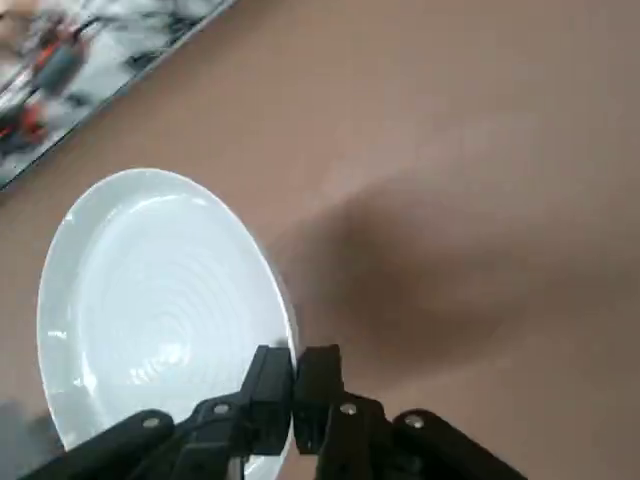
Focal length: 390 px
Checking: how far is the spot at 358,255 from my camera right now?

41.7 centimeters

For this image, determine the depth of the spot at 483,423.

38.4 centimeters

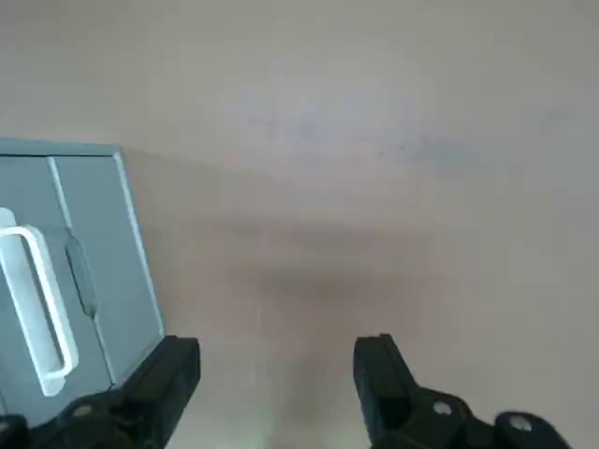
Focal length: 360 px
Checking: how far is the spot at 556,300 from my camera right now?

62.8 centimeters

For this image, determine the depth of the spot at 342,74.

56.7 centimeters

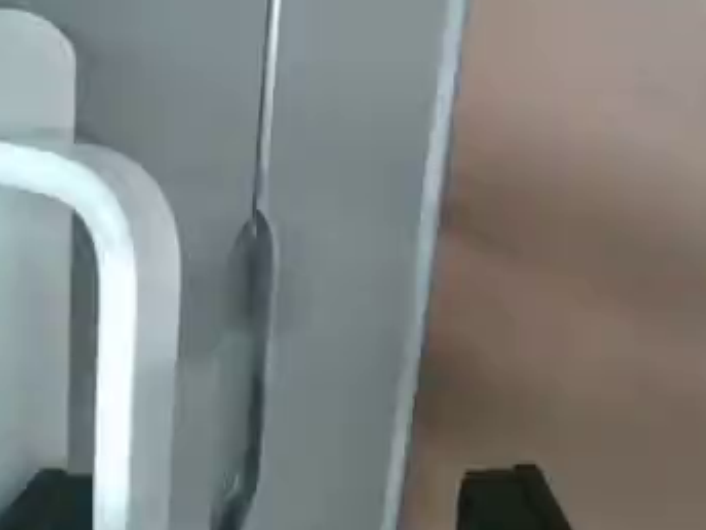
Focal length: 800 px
Checking: how far is the spot at 358,107 from my camera right now?

27.0 centimeters

For this image, determine the depth of the spot at 146,218.

12.5 centimeters

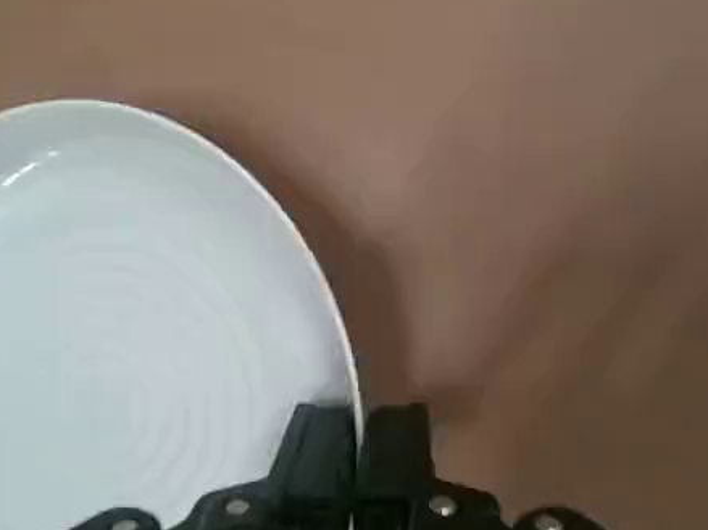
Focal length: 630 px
Checking: how far is the spot at 534,358 from my camera right now?

17.7 centimeters

For this image, determine the depth of the spot at 316,115.

18.9 centimeters

